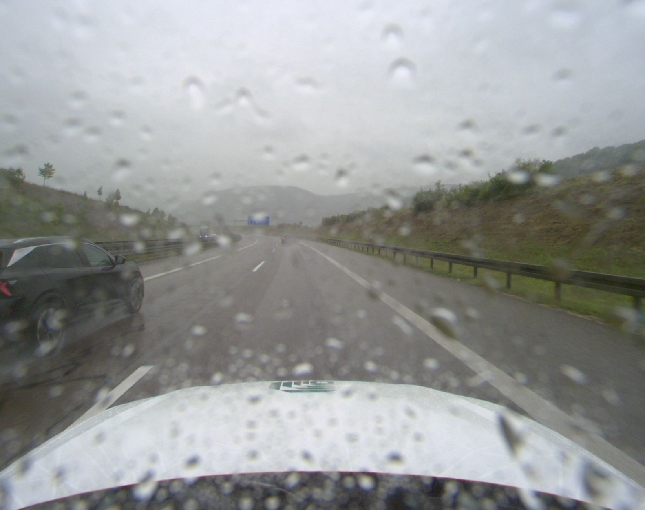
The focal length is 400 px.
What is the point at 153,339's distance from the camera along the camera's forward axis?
573 cm

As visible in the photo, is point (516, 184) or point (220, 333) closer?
point (220, 333)

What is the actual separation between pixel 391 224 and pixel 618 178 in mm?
29725

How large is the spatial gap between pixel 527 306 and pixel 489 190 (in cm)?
2409

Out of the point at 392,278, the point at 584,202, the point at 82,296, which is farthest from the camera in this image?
the point at 584,202

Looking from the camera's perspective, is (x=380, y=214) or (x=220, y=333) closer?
(x=220, y=333)

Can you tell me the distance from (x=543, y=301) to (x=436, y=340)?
428cm

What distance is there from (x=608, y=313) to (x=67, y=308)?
9.00 metres

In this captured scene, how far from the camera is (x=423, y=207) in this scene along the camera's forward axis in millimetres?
42492

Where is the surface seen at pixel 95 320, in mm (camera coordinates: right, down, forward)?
(-3396, 959, 5734)

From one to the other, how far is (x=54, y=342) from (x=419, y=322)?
545cm

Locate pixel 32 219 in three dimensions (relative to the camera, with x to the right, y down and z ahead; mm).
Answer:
(-40633, -4870, 52306)

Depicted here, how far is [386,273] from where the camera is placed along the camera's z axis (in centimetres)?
1509

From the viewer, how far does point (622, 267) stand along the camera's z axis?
12.2 metres

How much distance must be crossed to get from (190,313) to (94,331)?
205 cm

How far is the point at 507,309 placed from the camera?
7.92 meters

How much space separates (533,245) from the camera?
57.8 feet

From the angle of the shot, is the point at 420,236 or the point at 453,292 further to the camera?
the point at 420,236

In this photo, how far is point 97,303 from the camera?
226 inches

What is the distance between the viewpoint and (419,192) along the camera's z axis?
43.6m

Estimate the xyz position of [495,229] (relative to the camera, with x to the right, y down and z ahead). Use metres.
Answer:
(9.53, -1.42, 22.58)

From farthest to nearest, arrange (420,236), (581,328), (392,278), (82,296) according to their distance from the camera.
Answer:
(420,236) > (392,278) > (581,328) > (82,296)

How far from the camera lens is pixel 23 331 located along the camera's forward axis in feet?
13.7
